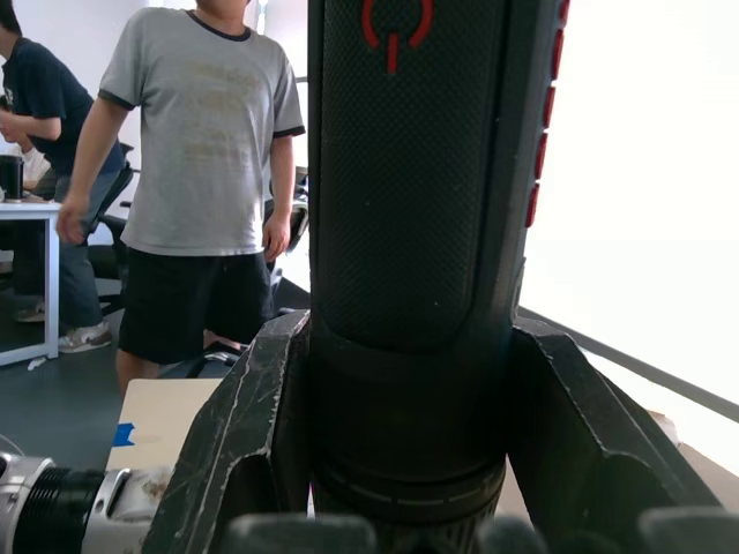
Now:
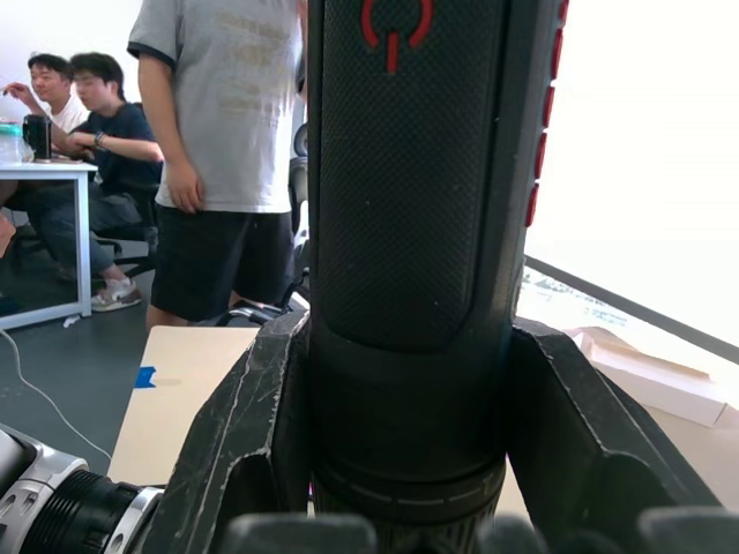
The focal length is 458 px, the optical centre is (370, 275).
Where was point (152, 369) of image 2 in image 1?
[131, 426]
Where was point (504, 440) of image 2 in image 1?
on the gripper
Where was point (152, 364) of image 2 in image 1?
[130, 420]
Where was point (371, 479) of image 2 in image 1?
on the gripper
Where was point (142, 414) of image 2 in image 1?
hidden
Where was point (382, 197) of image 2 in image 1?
on the gripper
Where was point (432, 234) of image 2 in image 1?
on the gripper
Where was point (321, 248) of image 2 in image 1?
on the gripper
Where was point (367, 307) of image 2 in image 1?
on the gripper
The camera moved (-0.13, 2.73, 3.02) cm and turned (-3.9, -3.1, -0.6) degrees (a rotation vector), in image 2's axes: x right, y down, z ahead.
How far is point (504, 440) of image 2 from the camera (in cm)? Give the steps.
In image 1: it moves with the camera, so can't triangulate
Depth by eye: about 8.2 cm
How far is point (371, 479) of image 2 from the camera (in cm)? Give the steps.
In image 1: it moves with the camera, so can't triangulate
Depth by eye: about 7.7 cm
